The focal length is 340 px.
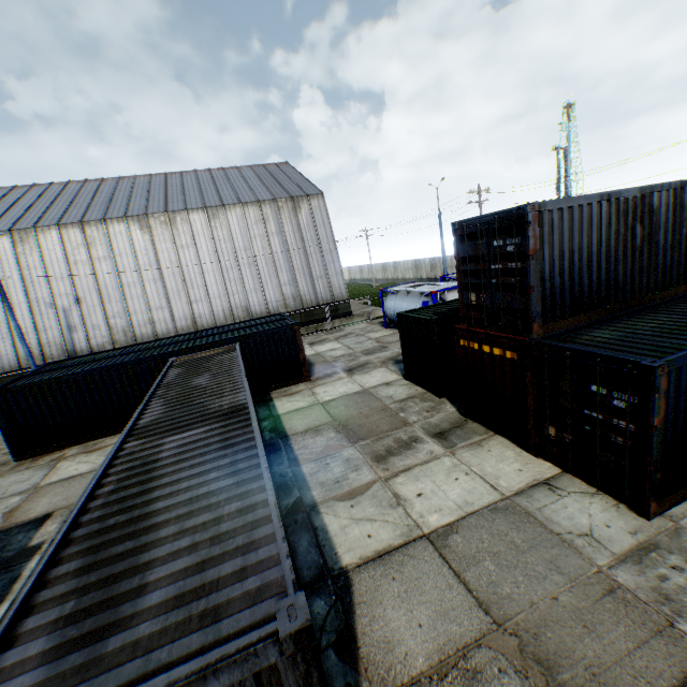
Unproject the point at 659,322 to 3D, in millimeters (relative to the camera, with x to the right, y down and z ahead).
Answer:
(7240, -479, 7867)

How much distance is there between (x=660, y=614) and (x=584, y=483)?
2819 mm

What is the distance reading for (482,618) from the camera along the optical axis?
17.0ft

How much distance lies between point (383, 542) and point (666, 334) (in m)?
7.20

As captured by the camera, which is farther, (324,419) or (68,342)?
(68,342)

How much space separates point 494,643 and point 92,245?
103 ft

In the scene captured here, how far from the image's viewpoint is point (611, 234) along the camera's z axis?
829cm

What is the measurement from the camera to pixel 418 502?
7.73 m

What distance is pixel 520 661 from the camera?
15.0ft

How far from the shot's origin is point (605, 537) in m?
6.12

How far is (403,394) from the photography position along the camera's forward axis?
44.5ft

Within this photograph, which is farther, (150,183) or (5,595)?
(150,183)

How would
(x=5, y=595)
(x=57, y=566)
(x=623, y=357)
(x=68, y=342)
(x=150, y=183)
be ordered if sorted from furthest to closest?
1. (x=150, y=183)
2. (x=68, y=342)
3. (x=5, y=595)
4. (x=623, y=357)
5. (x=57, y=566)

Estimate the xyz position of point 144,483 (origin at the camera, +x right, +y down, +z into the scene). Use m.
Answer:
(-2.93, 2.06, 5.05)

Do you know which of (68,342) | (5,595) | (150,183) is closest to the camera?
(5,595)

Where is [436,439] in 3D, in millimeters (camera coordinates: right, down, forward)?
(2724, 2819, 10078)

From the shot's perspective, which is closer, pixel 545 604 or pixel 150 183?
pixel 545 604

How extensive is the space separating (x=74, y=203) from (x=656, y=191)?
3691cm

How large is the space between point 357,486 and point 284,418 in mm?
5458

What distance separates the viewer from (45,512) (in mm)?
9922

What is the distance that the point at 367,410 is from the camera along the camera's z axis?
1273 centimetres

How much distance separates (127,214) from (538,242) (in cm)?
2927

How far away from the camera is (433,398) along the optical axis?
12.7 m
